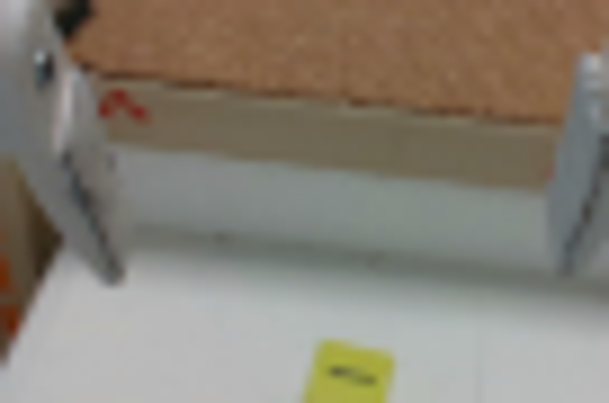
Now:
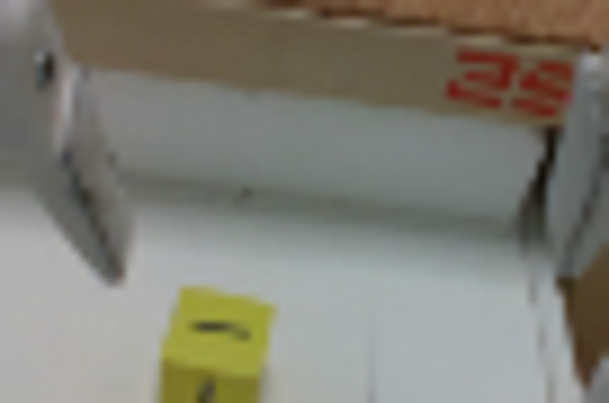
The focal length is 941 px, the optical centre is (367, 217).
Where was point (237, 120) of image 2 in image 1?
[369, 199]
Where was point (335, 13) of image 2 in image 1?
[448, 114]
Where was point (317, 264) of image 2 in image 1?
[436, 320]
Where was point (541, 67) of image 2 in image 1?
out of view
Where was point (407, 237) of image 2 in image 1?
[515, 297]
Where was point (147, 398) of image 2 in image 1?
out of view
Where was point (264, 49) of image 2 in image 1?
[389, 144]
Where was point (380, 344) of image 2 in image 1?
[488, 391]
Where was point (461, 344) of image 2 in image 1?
[559, 393]
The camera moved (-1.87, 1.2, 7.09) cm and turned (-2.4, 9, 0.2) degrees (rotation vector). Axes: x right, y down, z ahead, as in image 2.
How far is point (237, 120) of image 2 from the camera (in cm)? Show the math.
In image 1: (369, 199)
Lens distortion: small
Corrected for the turn = (369, 199) rotated by (2.4, -9, -0.2) degrees = (220, 159)
Shift in y = 159 − 120 = 39 px
Pixels from centre = 159 − 217 = -58 px
Depth = (focal length × move down − pixels from centre × move ahead) / shift = (941 × 1.2 − (-58) × 7.09) / 39 = (1129.2 − (-411.22)) / 39 = 1540.42 / 39 = 39.5 cm
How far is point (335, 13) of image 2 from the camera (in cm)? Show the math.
In image 1: (448, 114)
Lens distortion: small
Corrected for the turn = (448, 114) rotated by (2.4, -9, -0.2) degrees = (299, 74)
Shift in y = 74 − 13 = 61 px
Pixels from centre = 74 − 217 = -143 px
Depth = (focal length × move down − pixels from centre × move ahead) / shift = (941 × 1.2 − (-143) × 7.09) / 61 = (1129.2 − (-1013.87)) / 61 = 2143.07 / 61 = 35.1 cm
